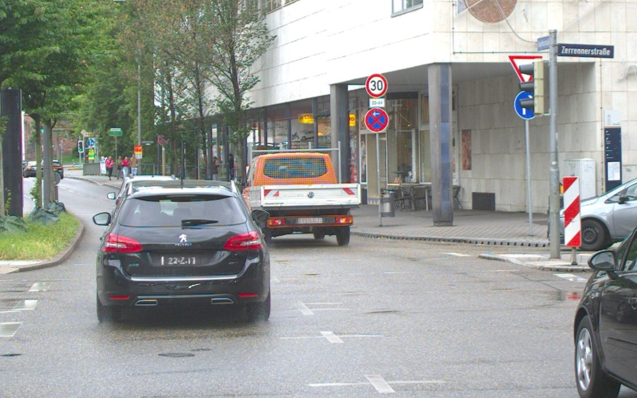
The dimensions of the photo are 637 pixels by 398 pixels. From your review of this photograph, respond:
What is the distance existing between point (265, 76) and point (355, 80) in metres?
17.6

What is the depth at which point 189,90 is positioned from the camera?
3126 inches

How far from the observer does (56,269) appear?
86.6 ft

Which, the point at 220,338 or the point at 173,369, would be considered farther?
the point at 220,338

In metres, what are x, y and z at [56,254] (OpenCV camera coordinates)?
(-4.46, 0.93, 28.11)

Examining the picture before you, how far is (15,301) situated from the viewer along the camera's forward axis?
20555 millimetres

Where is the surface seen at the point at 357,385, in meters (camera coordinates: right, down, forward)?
(0.28, 1.37, 12.27)

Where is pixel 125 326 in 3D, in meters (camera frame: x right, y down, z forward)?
(-1.87, 1.23, 16.01)

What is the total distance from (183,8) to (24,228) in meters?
39.5

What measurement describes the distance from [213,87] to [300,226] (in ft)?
131

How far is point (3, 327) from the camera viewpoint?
1684 cm

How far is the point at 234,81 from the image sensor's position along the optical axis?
64.5 metres

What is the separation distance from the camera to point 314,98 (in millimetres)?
59380

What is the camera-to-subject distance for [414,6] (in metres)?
41.3

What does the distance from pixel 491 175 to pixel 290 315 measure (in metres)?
30.7

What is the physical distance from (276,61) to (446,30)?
90.2 feet

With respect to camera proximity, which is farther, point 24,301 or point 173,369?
point 24,301

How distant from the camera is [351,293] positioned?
68.7ft

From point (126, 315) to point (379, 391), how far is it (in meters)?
4.87

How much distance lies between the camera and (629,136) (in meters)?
37.8

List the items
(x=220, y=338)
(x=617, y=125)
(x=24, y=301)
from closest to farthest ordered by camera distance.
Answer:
(x=220, y=338) < (x=24, y=301) < (x=617, y=125)

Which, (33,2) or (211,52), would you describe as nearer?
(33,2)

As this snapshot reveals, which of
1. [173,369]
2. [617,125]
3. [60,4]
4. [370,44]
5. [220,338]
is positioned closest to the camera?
[173,369]
